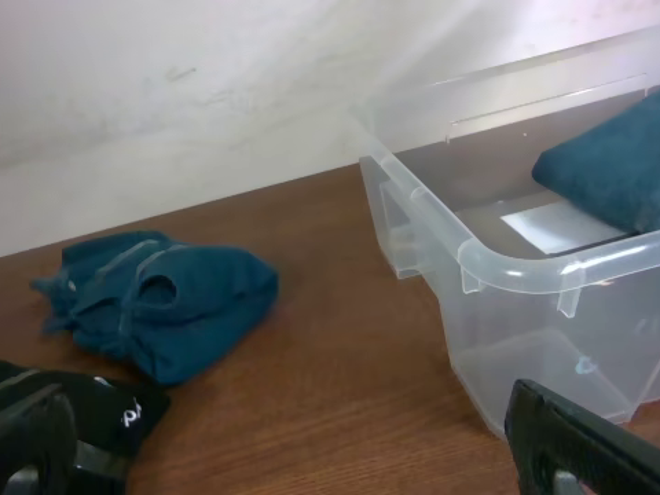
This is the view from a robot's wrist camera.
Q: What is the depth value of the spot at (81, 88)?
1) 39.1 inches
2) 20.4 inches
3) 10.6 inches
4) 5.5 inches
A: 2
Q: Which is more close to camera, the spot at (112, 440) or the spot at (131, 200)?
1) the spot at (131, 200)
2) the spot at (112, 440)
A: 2
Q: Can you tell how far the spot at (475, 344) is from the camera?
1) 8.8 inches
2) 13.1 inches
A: 1
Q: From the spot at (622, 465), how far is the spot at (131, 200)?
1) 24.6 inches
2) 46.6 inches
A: 1
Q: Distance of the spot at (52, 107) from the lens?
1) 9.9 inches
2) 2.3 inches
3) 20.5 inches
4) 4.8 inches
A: 3
